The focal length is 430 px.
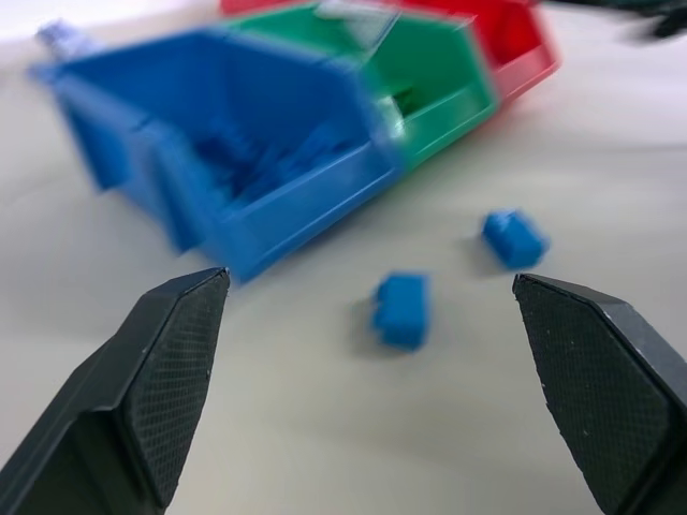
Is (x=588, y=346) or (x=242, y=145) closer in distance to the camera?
(x=588, y=346)

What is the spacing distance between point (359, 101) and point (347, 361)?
14.0 centimetres

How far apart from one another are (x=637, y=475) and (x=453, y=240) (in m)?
0.186

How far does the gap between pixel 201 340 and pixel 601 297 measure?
75mm

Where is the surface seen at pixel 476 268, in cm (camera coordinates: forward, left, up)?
(22.4, -7.0, -0.5)

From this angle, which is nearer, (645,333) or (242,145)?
(645,333)

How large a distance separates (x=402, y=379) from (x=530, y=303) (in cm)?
8.7

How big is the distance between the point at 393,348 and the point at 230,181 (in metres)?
0.158

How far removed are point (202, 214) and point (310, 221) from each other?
0.172 feet

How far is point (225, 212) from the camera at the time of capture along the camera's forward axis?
18.5 centimetres

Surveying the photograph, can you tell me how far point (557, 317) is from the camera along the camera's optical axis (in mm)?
83

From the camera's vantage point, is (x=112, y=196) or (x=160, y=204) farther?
(x=112, y=196)

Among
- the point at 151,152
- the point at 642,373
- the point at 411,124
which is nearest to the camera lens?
the point at 642,373

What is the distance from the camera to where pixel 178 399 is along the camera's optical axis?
7.1 centimetres

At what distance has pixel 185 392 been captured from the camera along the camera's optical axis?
0.074 meters

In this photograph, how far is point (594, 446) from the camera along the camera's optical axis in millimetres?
71

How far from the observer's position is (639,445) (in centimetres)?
6.1

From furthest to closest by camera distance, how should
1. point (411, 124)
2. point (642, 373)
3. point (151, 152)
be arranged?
point (411, 124)
point (151, 152)
point (642, 373)

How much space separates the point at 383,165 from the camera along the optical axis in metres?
0.242

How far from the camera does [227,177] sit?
0.276 metres

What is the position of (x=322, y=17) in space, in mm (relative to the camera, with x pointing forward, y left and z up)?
(362, 18, 209)

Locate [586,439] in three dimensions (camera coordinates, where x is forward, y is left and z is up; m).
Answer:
(0.072, -0.042, -0.031)

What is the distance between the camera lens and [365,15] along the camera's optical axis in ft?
1.148
